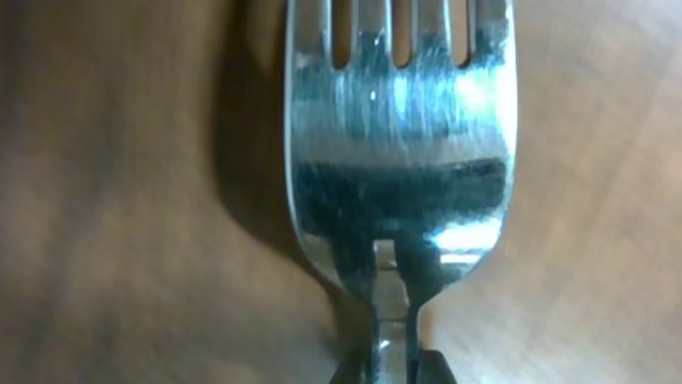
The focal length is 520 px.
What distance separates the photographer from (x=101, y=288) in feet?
0.299

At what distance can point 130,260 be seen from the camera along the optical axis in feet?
0.289

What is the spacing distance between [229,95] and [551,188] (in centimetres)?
5.2

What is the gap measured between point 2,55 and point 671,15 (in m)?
0.092

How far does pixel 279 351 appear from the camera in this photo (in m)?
0.098

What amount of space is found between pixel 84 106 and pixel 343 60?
3.8 centimetres

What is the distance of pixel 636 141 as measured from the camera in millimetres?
77

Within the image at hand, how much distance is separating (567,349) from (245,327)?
0.061 meters

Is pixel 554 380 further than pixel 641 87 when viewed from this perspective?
Yes

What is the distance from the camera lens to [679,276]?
90mm

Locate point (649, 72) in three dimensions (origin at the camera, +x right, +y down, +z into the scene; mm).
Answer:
(46, -18, 72)

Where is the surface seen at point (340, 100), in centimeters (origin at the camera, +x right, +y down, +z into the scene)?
(0.0, -1.2, 6.6)

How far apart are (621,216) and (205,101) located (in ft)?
0.227

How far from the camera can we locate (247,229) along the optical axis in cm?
8.5

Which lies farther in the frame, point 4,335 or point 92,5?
point 4,335

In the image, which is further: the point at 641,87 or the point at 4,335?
the point at 4,335

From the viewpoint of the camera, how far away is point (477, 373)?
0.330 ft

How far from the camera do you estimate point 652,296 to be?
0.092 metres

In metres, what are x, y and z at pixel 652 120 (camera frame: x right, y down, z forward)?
(0.048, -0.011, 0.076)

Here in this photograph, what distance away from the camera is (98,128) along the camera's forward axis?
0.254ft

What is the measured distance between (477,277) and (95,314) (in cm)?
6.6
